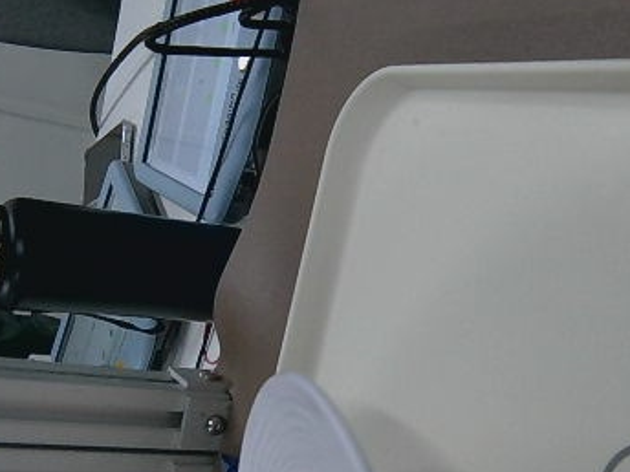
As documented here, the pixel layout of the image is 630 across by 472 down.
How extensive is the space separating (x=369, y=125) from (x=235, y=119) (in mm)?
307

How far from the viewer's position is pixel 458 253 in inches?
10.79

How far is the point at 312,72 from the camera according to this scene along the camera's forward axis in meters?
0.38

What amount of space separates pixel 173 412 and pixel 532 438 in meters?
0.20

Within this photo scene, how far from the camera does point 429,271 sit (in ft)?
0.94

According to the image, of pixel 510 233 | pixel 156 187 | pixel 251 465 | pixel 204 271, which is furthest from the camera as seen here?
pixel 156 187

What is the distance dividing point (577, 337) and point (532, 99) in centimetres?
7.5

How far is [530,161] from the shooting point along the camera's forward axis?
25.4 centimetres

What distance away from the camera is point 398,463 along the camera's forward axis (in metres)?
0.28

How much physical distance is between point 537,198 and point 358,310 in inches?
3.64

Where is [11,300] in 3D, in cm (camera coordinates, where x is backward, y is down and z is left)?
(-52.6, 4.1, 19.1)

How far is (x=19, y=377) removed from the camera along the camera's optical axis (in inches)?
13.65

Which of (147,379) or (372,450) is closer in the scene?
(372,450)

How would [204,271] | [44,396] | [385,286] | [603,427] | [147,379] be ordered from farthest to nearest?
[204,271], [147,379], [44,396], [385,286], [603,427]

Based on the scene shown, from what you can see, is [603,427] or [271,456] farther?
[271,456]

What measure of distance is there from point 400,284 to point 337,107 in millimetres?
95

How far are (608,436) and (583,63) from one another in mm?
98

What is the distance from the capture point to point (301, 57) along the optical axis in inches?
15.46

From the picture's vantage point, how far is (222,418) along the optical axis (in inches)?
15.23

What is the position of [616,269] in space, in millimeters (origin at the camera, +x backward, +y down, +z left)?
(-220, 9, -78)

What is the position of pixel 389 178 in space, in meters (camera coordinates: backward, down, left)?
(-0.316, -0.021, -0.027)

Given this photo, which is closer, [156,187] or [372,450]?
[372,450]

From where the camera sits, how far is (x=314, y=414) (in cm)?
23.4
